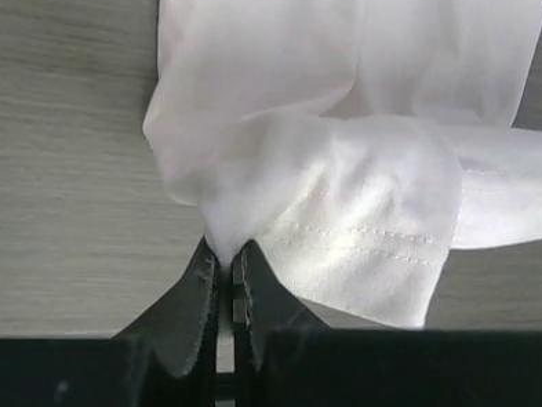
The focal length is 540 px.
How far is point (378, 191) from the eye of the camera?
152mm

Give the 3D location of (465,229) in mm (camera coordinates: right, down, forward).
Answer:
(63, 8, 181)

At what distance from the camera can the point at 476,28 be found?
0.29 metres

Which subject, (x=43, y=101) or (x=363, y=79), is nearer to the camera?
(x=43, y=101)

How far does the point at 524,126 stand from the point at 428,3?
107mm

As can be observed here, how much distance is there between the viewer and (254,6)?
0.24 metres

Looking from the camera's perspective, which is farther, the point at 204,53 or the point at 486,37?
the point at 486,37

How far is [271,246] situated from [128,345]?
4.56 inches

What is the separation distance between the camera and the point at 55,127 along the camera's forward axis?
9.13 inches

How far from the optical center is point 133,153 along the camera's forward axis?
9.82 inches

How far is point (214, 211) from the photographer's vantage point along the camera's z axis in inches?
5.42

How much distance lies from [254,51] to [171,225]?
0.09 metres

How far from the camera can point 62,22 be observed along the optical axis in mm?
216

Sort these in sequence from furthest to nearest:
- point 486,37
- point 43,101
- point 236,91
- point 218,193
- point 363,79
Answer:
point 486,37, point 363,79, point 236,91, point 43,101, point 218,193

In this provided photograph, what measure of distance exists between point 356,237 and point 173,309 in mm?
74

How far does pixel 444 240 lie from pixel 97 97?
0.16 meters

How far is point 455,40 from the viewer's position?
290 mm

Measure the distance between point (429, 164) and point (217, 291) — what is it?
0.09 m

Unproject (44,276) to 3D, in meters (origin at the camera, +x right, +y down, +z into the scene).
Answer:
(-0.109, 0.035, 0.257)

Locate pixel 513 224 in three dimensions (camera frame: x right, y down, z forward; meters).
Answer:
(0.083, 0.007, 0.189)

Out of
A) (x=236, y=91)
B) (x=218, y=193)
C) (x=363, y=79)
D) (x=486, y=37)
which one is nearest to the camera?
(x=218, y=193)

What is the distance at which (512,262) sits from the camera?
0.37m

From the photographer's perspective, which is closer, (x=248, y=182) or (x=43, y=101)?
(x=248, y=182)
